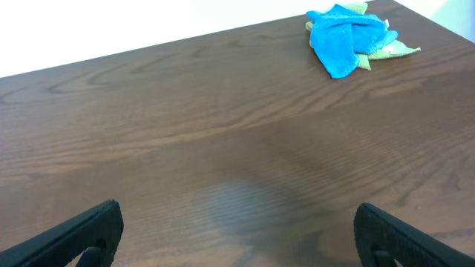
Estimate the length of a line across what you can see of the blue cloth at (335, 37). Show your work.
Actual size ≈ 12.8 cm
Opposite edges: (315, 53), (365, 15)
Apparent size = √((365 − 315)² + (53 − 15)²) = 63 px
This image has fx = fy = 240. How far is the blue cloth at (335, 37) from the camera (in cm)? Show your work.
Distance from the camera = focal length × actual size / apparent size = 240 × 12.8 / 63 = 48.8 cm
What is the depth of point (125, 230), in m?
0.302
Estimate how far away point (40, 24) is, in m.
0.542
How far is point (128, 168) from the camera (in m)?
0.364
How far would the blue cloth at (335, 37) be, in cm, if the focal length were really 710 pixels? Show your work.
Distance from the camera = focal length × actual size / apparent size = 710 × 12.8 / 63 = 144.3 cm
